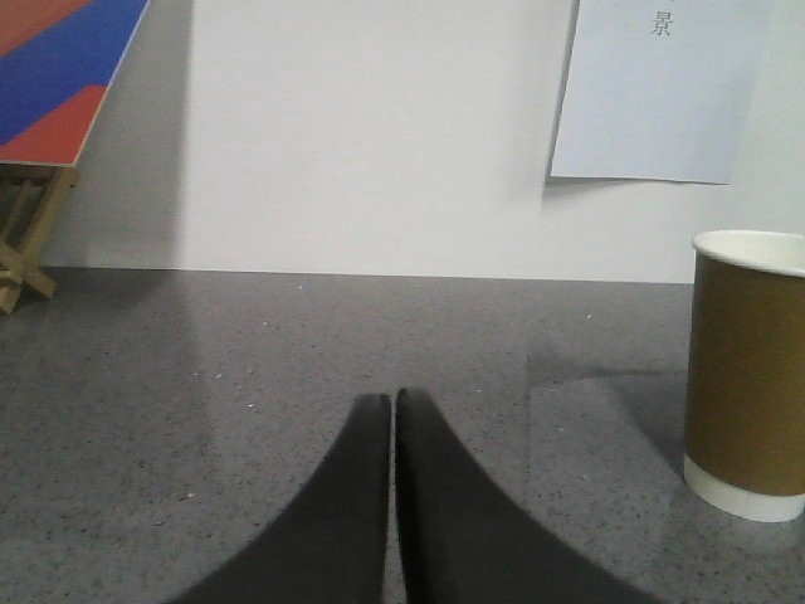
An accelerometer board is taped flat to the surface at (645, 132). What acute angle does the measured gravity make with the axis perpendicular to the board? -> ~86 degrees
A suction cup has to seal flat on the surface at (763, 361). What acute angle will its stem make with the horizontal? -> ~6 degrees
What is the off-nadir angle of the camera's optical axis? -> ~71 degrees
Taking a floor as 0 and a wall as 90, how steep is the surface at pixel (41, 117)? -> ~42 degrees
